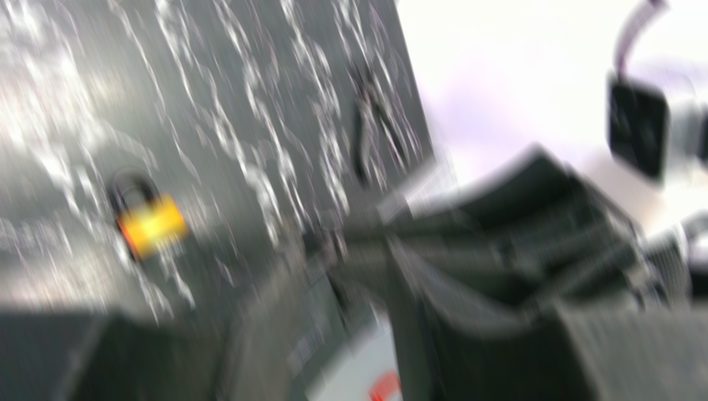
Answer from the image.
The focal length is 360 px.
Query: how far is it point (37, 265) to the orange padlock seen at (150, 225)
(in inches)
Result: 2.8
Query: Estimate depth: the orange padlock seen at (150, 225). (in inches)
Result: 10.8
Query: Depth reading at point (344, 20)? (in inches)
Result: 19.1
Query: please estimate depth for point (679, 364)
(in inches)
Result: 1.2
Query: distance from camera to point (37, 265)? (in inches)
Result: 9.5
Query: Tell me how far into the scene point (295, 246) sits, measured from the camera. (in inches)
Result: 5.2
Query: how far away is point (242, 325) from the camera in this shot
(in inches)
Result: 2.6
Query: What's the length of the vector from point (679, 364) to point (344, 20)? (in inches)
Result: 20.6
